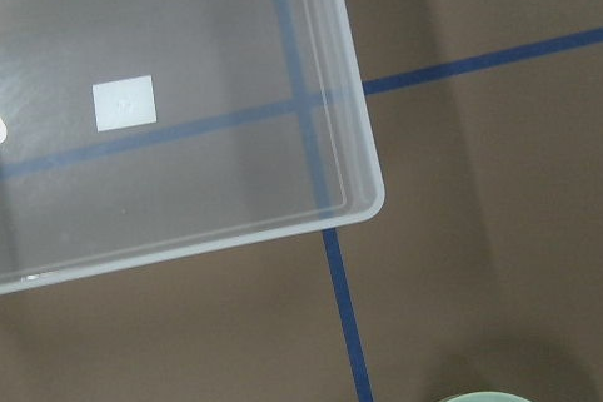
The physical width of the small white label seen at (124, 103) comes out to 45 mm.
